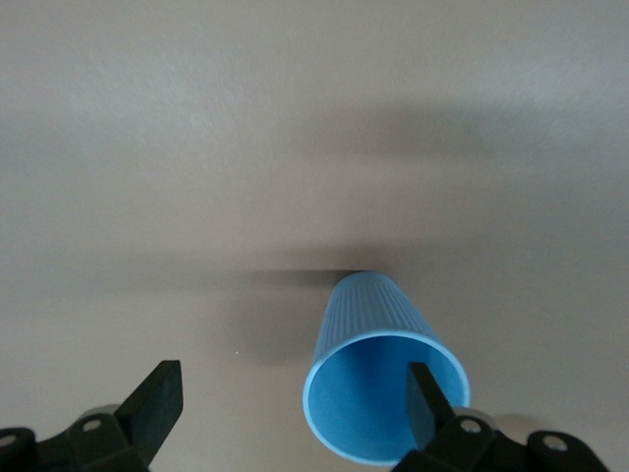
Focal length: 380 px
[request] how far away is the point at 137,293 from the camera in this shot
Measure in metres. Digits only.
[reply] 0.289
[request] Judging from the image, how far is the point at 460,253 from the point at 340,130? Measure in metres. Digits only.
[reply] 0.125
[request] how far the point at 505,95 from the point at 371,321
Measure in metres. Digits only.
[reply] 0.175
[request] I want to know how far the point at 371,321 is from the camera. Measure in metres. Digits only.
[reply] 0.190
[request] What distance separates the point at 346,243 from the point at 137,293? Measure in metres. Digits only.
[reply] 0.164
